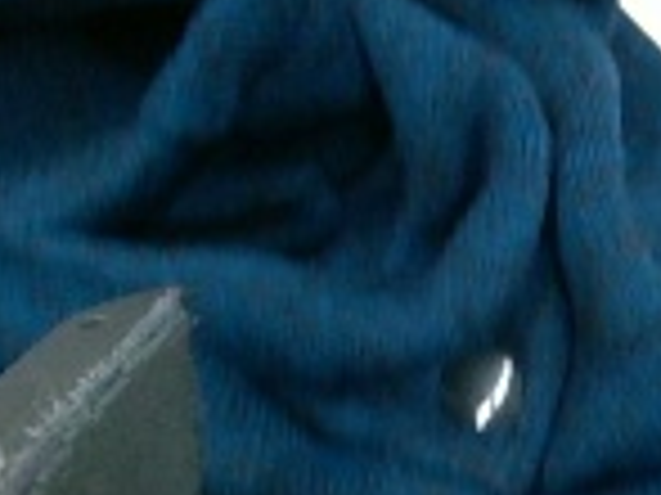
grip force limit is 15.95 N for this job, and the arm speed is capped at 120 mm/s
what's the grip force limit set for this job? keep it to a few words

15.95 N

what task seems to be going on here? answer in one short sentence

a gripper seems to be handling a crumpled piece of knitted clothing.

Where along the depth axis is the small shiny button near (483, 393), counting from the camera in m? Round it. Tell me briefly.

That's 0.16 m.

What's the range from the camera to the point at (317, 443) in m? Round it. Tell me briefly.

It's 0.16 m away.

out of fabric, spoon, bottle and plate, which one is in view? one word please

fabric

Can you tell how far the knitted sweater near (384, 236) is from the camera in m? Round it. Tell me briefly.

The depth is 0.18 m.

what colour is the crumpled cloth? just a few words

dark blue

What is the Euclidean distance between the knitted sweater near (384, 236) and the small shiny button near (483, 393) in m? Round it. Tell me briefly.

Roughly 0.04 m.

